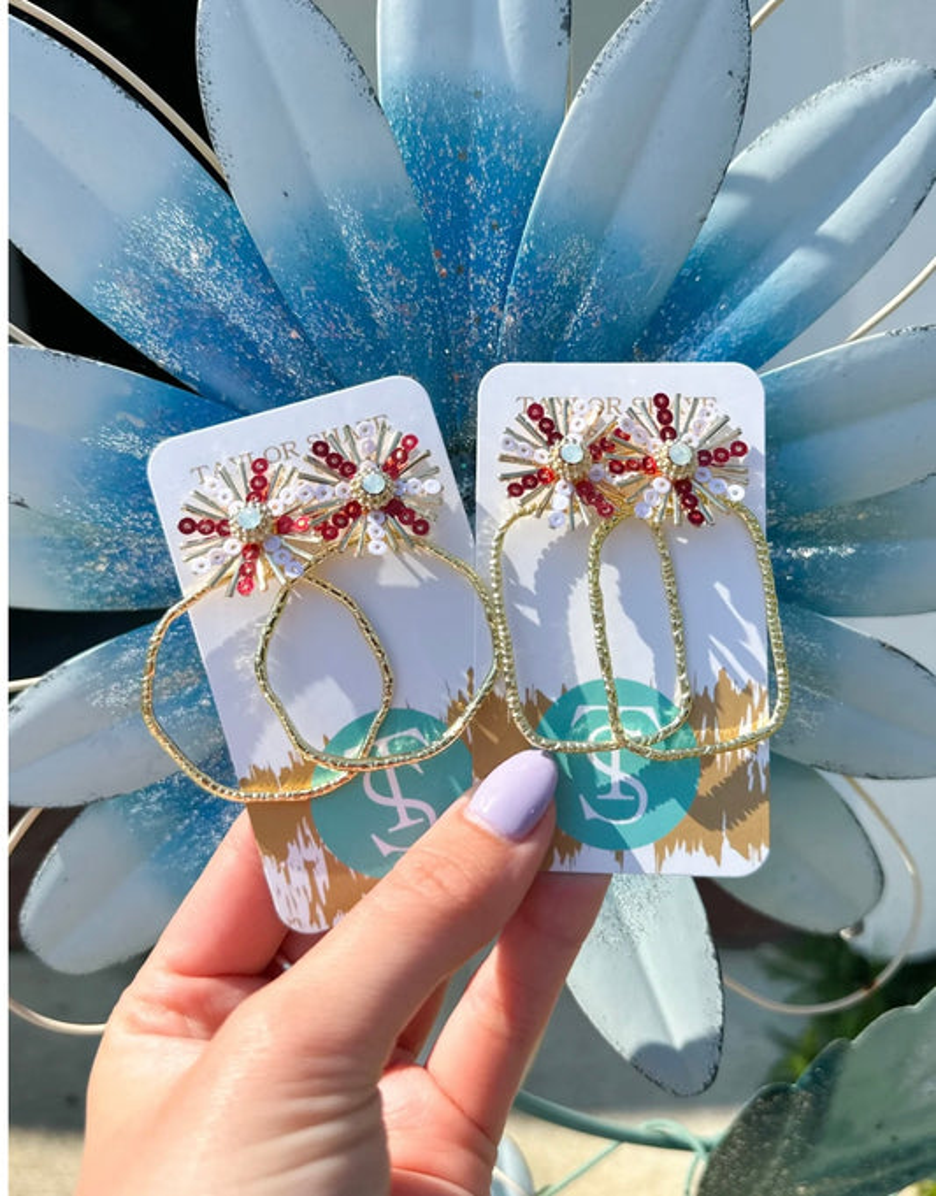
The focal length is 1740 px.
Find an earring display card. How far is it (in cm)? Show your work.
Pixel: (329, 626)
Edge pixels: (313, 399), (350, 905)
Apparent size = sqrt((350 - 313)^2 + (905 - 399)^2) = 507 px
True size ≈ 8.9 cm
Depth = focal length * true size / apparent size = 1740 * 8.9 / 507 = 30.5 cm
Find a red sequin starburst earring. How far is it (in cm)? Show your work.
Pixel: (698, 494)
Edge pixels: (659, 392), (768, 736)
Apparent size = sqrt((768 - 659)^2 + (736 - 392)^2) = 361 px
True size ≈ 6.2 cm
Depth = focal length * true size / apparent size = 1740 * 6.2 / 361 = 29.9 cm
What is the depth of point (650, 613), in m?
0.305
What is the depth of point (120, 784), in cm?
32.4
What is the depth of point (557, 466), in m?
0.298
